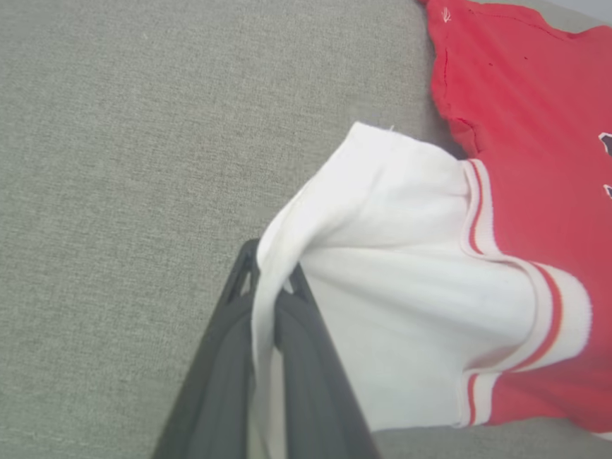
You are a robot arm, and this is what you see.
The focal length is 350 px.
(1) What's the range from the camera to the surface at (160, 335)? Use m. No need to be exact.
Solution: 0.16 m
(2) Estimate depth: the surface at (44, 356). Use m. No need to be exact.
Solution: 0.15 m
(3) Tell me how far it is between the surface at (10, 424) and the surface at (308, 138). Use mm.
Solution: 210 mm
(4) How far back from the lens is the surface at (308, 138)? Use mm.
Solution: 218 mm
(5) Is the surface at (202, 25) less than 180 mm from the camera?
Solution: Nope
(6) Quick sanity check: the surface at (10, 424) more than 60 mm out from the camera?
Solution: Yep
